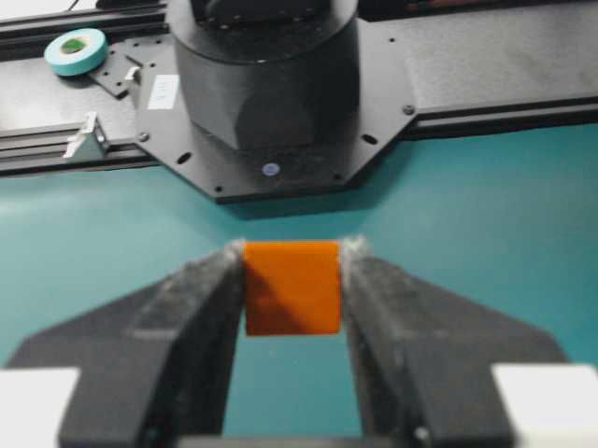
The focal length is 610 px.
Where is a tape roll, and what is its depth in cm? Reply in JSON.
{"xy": [76, 49], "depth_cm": 54.5}
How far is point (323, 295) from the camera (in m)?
0.156
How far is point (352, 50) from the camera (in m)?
0.405
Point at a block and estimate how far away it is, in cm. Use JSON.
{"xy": [291, 287], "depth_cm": 15.6}
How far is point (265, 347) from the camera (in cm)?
35.8
